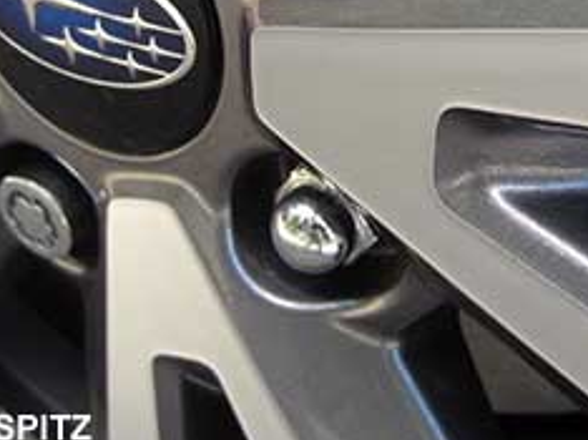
How far back from the lens is the metal fastener at x=317, y=225 in m? A rough figure will do. Digits only.
Answer: 0.45
Would the metal fastener at x=317, y=225 go between two walls 0.031 m apart? True or false?
Answer: true
depth from camera for the blue oval badge at x=76, y=11
Give it in m. A rough figure will do. Digits only.
Answer: 0.45
